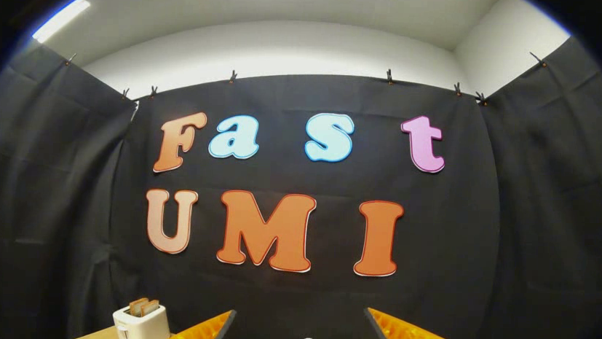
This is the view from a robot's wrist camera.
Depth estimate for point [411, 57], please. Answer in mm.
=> Roughly 1263 millimetres from the viewpoint.
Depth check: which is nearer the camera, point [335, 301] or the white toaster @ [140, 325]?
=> The closer one is the white toaster @ [140, 325].
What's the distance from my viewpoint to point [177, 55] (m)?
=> Maybe 1.472 metres.
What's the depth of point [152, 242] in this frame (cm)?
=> I'd say 80.9 centimetres.
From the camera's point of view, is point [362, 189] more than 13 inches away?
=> yes
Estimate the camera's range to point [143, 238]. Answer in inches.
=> Somewhere near 32.5 inches.
